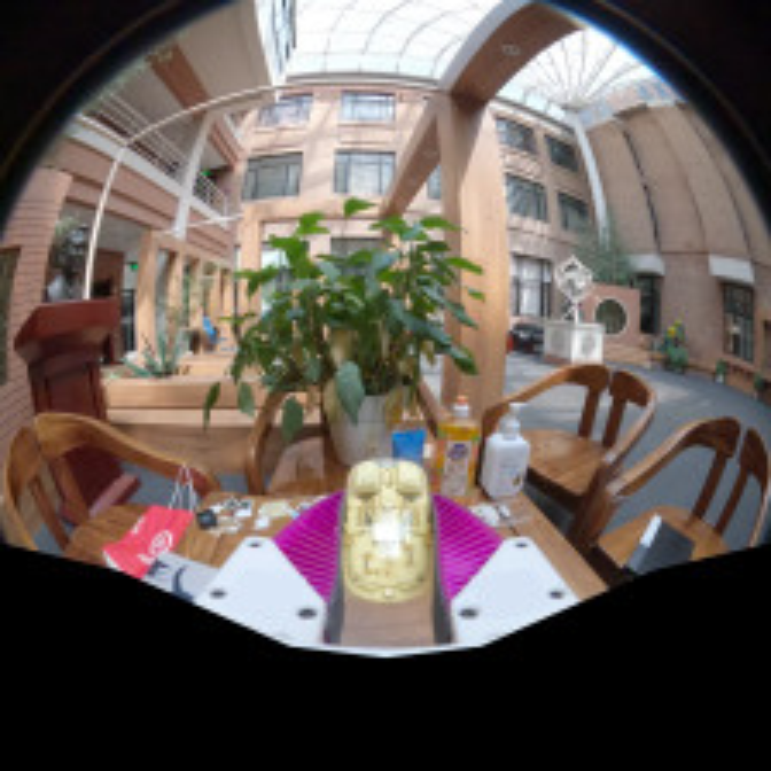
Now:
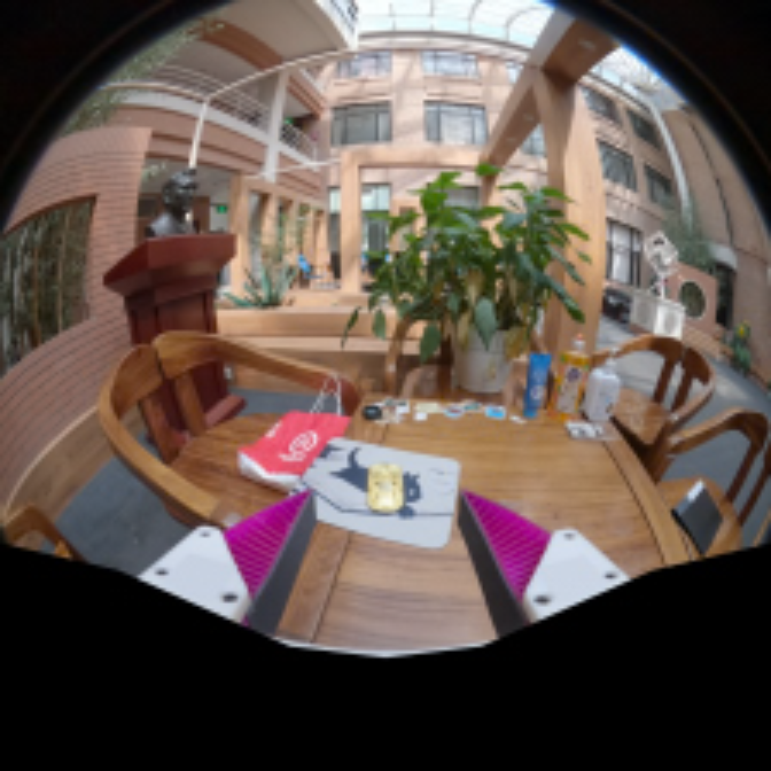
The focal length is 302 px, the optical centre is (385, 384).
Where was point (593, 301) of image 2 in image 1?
[496, 341]
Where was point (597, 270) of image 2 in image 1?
[497, 307]
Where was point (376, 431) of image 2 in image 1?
[209, 545]
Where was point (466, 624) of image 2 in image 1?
out of view
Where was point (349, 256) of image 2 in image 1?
hidden
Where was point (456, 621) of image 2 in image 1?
out of view
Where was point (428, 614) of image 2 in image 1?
out of view
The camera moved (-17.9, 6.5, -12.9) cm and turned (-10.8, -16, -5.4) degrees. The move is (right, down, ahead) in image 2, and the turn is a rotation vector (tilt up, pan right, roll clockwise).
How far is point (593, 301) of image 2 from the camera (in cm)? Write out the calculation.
Same point in image 1: (496, 341)
Lens distortion: too large to triangulate
Estimated depth ~ 145.4 cm
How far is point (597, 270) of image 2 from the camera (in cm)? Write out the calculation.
Same point in image 1: (497, 307)
Lens distortion: too large to triangulate
Estimated depth ~ 137.0 cm
